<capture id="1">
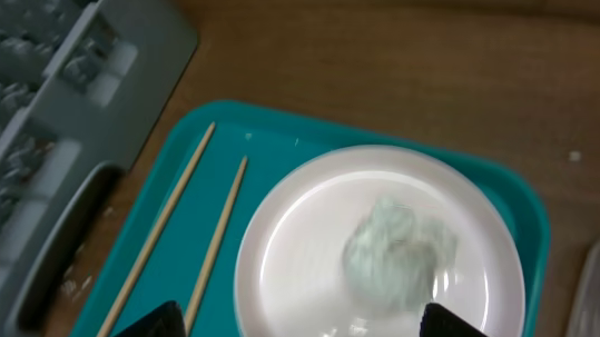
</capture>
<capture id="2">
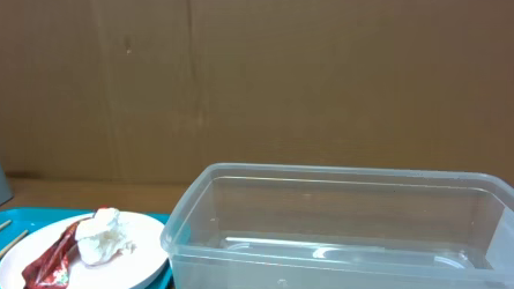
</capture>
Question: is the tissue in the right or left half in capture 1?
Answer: right

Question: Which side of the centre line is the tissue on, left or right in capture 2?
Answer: left

